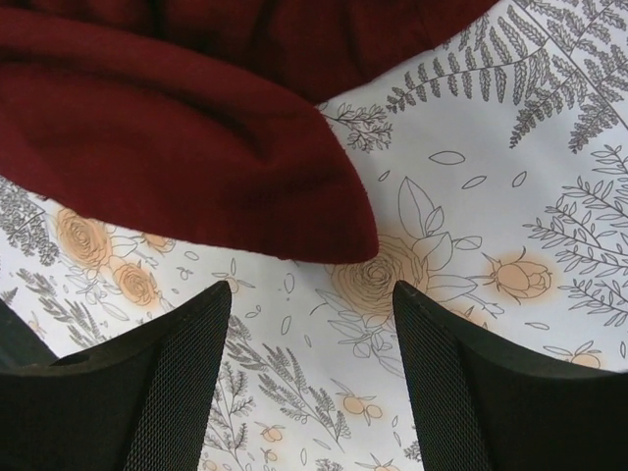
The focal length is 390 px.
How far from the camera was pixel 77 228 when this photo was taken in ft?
0.726

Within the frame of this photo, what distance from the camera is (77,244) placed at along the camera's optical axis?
0.743 feet

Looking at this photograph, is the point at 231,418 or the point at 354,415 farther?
the point at 231,418

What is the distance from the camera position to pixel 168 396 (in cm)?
8.7

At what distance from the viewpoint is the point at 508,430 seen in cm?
6.1

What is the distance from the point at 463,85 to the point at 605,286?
90mm

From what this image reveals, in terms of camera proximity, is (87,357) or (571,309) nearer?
(87,357)

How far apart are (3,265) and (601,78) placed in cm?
33.8

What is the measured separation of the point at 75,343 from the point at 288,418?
0.160 meters

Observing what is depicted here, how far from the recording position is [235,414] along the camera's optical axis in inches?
9.22

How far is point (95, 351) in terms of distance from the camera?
0.082 metres

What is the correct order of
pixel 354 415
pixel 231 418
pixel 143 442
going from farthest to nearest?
pixel 231 418
pixel 354 415
pixel 143 442

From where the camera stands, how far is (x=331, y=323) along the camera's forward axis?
0.186 metres

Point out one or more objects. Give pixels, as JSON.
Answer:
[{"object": "shirt", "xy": [187, 147]}]

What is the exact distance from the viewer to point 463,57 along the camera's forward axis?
129mm

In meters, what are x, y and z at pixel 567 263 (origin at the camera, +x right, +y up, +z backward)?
(0.094, -0.009, -0.142)

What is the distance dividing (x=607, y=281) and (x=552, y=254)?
21 mm

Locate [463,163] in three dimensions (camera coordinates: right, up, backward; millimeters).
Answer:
(55, 28, -141)
